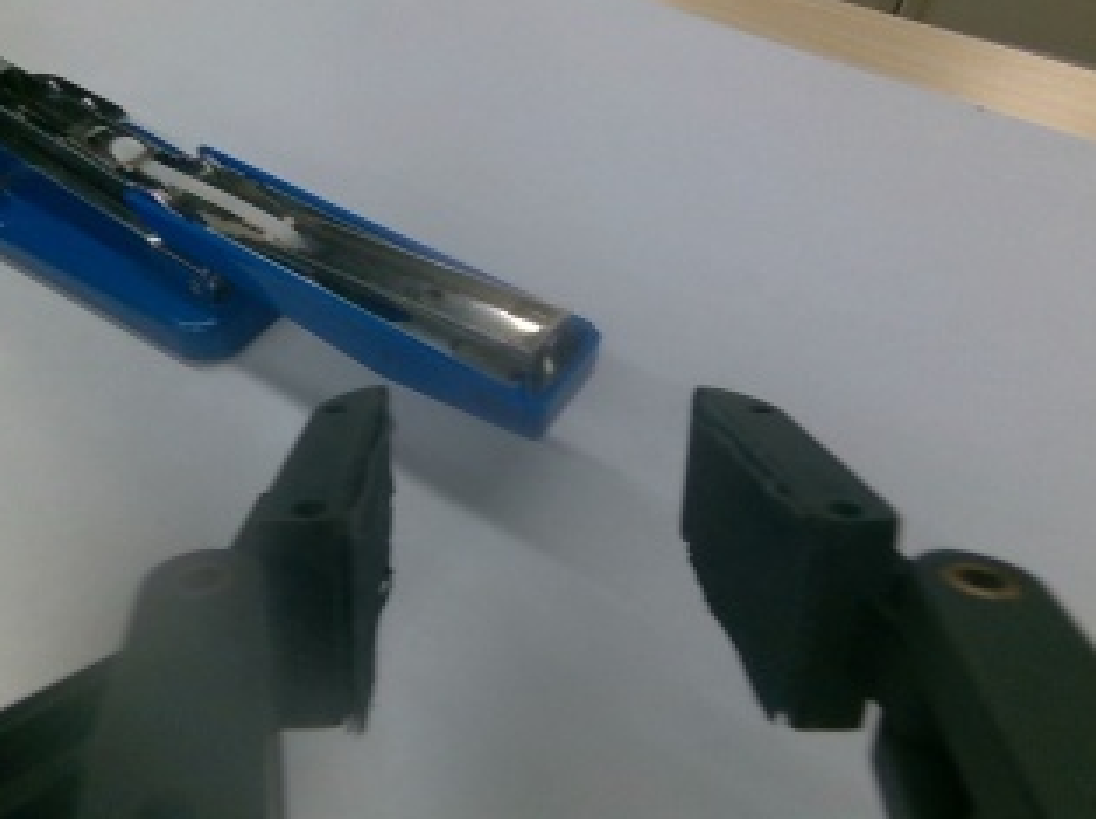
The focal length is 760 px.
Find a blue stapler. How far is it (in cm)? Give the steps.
Position in the image: (187, 243)
Edge pixels: (174, 350), (259, 173)
Apparent size = √((259 − 174)² + (350 − 173)²) = 196 px
True size ≈ 4.6 cm
Depth = focal length × true size / apparent size = 760 × 4.6 / 196 = 17.8 cm
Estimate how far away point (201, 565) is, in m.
0.07
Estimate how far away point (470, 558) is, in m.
0.15
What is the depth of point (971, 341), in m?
0.19
